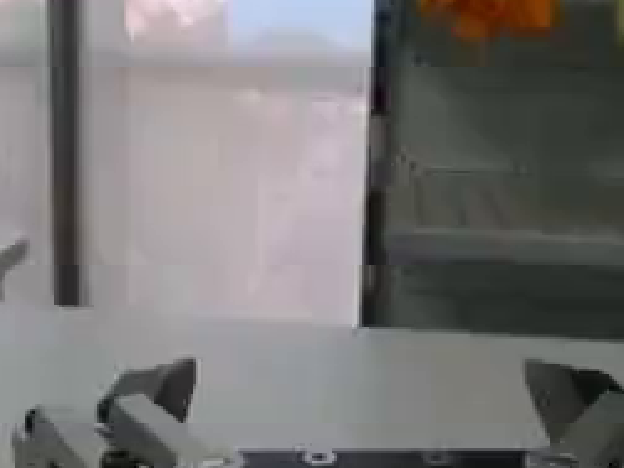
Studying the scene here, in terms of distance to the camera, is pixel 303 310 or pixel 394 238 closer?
pixel 394 238

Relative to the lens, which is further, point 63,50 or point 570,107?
point 63,50

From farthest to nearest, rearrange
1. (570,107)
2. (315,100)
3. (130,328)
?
(315,100) > (570,107) > (130,328)

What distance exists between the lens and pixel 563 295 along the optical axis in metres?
1.53

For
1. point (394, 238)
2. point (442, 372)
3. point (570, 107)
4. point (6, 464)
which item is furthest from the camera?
point (570, 107)

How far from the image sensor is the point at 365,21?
5.535 feet

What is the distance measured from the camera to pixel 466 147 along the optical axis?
4.968 feet

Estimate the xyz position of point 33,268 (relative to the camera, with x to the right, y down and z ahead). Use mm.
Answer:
(-653, 78, 1927)

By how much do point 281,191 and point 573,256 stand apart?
79.6 centimetres

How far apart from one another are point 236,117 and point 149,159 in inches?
8.75

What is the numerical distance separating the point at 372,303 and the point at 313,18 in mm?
830

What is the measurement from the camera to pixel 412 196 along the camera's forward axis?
4.375ft

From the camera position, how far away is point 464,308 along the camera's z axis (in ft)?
5.11

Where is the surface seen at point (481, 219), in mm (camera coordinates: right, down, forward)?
(252, -24, 1214)

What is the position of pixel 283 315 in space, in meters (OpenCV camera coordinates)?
(-0.064, 0.181, 1.866)

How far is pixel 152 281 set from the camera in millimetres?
1893

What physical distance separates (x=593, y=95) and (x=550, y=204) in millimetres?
279

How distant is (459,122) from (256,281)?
0.62 m

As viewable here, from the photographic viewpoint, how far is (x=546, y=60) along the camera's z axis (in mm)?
1463

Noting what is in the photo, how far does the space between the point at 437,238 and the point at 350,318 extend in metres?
0.72

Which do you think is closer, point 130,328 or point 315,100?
point 130,328

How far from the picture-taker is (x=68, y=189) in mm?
1849

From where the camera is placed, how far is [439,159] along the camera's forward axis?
152.7cm
